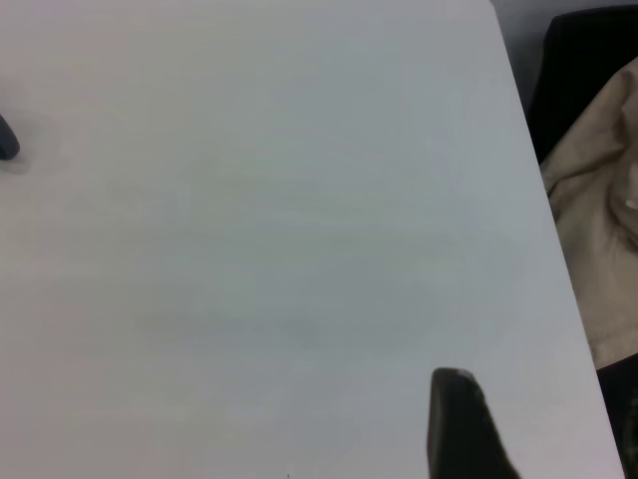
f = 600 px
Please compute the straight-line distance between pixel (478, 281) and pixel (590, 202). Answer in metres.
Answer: I get 0.278 meters.
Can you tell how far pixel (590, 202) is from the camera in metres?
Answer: The depth is 0.730 meters.
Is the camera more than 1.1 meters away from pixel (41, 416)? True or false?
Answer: false
